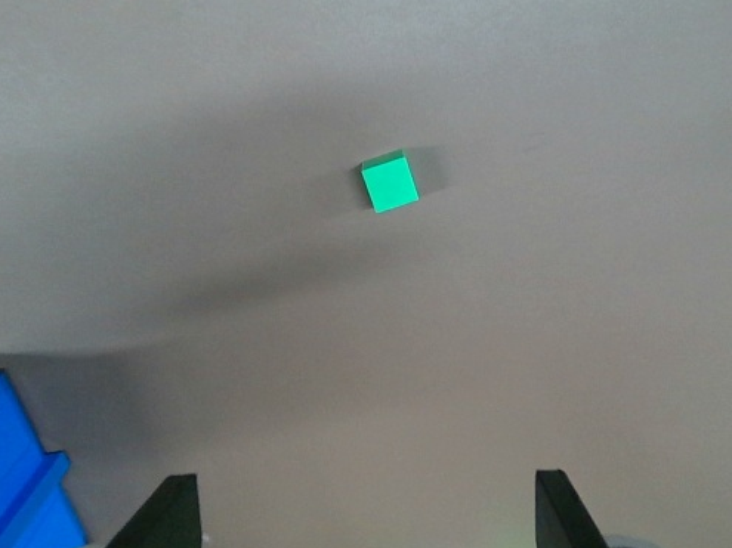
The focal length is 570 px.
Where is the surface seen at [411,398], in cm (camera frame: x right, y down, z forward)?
(4.4, 11.8, 54.3)

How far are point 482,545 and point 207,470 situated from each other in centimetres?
30.6

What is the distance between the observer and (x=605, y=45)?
16.28 inches

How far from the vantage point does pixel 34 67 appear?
0.43m

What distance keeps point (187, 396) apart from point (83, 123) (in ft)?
0.83

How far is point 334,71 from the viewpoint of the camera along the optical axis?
16.84 inches

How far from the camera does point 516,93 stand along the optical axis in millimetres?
430

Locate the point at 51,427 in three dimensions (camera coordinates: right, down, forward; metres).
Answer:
(-0.299, 0.147, 0.563)

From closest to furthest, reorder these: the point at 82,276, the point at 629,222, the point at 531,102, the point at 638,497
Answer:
the point at 531,102 → the point at 629,222 → the point at 82,276 → the point at 638,497

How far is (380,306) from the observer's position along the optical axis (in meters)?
0.50

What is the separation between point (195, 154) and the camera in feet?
1.49

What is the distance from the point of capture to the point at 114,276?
49.9 cm

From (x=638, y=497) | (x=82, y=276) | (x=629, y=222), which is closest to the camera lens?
(x=629, y=222)

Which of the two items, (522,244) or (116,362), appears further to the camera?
(116,362)

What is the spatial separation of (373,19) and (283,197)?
0.498ft

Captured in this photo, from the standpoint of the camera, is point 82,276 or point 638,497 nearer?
point 82,276

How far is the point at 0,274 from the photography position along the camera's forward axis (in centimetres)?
50.0

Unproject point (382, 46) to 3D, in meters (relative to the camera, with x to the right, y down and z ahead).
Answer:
(0.012, -0.167, 0.419)

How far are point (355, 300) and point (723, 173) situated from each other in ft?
1.07

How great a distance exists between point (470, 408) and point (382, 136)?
27.2 centimetres

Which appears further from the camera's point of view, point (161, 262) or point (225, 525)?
point (225, 525)

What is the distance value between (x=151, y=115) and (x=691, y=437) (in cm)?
58.1

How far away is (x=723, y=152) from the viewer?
1.452 ft
